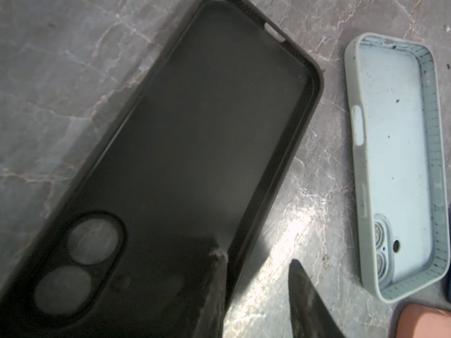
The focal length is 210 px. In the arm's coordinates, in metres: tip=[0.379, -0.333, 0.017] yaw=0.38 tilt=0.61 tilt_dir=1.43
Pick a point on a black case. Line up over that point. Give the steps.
Black case: pixel (174, 144)
Spot straight below the gripper: (246, 259)
Gap right in the picture ≈ -0.033 m
Gap up in the picture ≈ 0.051 m
Picture right, in the arm's axes = (cos(yaw), sin(yaw)) = (cos(0.38), sin(0.38)) = (0.929, 0.371)
Picture up, in the arm's axes = (-sin(yaw), cos(yaw)) = (-0.371, 0.929)
Move = gap right · picture right + gap up · picture up = -0.033 · (0.929, 0.371) + 0.051 · (-0.371, 0.929) = (-0.050, 0.035) m
Goal = tip + move = (0.379, -0.333) + (-0.050, 0.035) = (0.329, -0.298) m
Length of the move = √((-0.050)² + 0.035²) = 0.061 m
Lined up already (within 0.02 m)? 0.061 ≥ 0.02, so no
